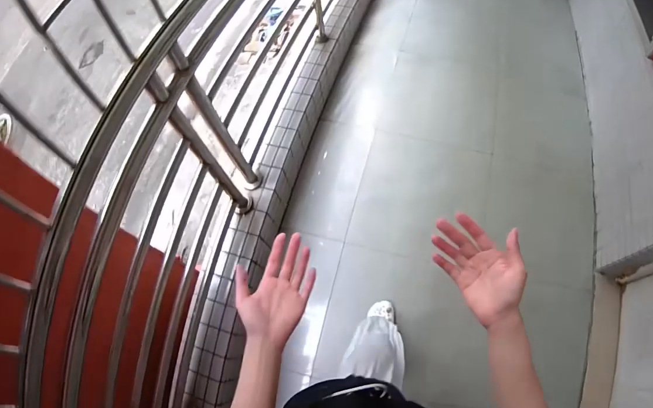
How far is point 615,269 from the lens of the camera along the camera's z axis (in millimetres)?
1209

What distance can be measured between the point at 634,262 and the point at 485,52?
1452 millimetres

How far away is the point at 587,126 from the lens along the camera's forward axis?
1.59 meters

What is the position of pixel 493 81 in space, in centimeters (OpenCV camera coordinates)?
(92.1, -70.7, 180.8)

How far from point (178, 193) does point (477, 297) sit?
177.7cm

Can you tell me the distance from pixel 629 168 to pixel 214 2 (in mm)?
1706

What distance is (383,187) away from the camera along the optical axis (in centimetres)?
166.1

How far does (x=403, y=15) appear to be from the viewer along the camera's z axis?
6.686 ft

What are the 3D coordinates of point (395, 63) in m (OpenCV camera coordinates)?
(0.366, -0.795, 1.896)

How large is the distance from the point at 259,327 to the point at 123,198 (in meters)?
0.52

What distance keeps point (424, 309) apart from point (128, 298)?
3.776ft

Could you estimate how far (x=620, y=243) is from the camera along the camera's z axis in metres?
1.15

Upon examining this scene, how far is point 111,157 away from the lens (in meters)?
2.45

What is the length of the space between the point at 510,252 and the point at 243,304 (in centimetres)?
34.9

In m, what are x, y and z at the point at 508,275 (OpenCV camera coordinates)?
(0.213, 0.086, 0.383)

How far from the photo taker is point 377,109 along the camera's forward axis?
5.968ft

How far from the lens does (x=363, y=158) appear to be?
5.722 feet

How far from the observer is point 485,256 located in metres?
0.42
